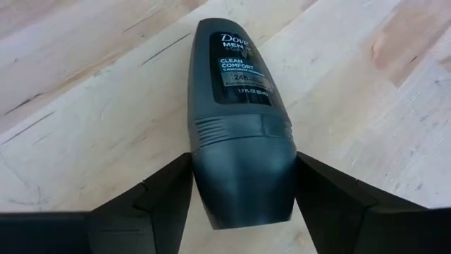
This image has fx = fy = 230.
Determine whether the dark grey roll-on bottle @ (x=243, y=121) is wider than 70 millimetres. no
what is distance of the dark grey roll-on bottle @ (x=243, y=121) to the camera
(in mm) Just the number. 88
